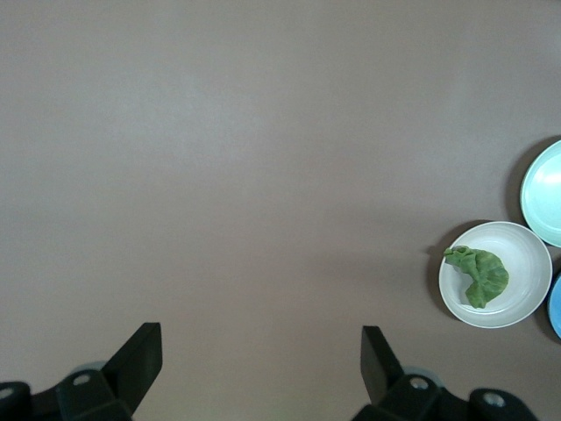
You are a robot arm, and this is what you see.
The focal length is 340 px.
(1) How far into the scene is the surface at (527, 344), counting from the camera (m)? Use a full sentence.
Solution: The distance from the camera to the surface at (527, 344) is 0.643 m.
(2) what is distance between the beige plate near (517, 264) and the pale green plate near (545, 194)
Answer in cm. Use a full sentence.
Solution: A string stretched from the beige plate near (517, 264) to the pale green plate near (545, 194) would measure 13.3 cm.
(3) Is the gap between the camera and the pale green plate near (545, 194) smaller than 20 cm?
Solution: nope
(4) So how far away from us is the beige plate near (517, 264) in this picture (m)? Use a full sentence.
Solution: The beige plate near (517, 264) has a depth from the camera of 0.613 m.
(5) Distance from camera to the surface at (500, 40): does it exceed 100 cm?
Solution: nope
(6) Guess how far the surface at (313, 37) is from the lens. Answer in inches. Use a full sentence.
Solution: The camera is separated from the surface at (313, 37) by 22.7 in.
